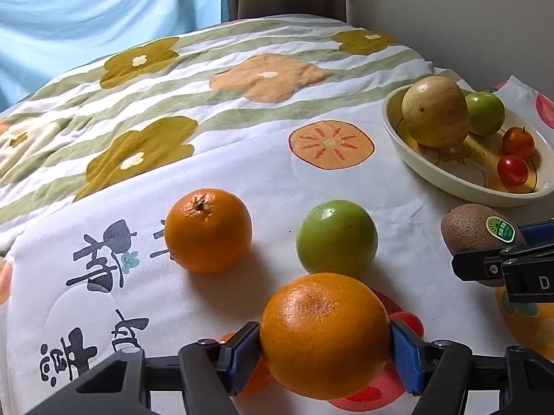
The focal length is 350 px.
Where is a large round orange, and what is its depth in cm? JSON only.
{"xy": [325, 335], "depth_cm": 12.4}
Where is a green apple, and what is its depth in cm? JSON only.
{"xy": [337, 236], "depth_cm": 21.0}
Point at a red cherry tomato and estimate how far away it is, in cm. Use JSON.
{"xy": [511, 167], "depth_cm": 29.4}
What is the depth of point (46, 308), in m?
0.206
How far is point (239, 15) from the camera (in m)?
1.182
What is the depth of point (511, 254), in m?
0.156
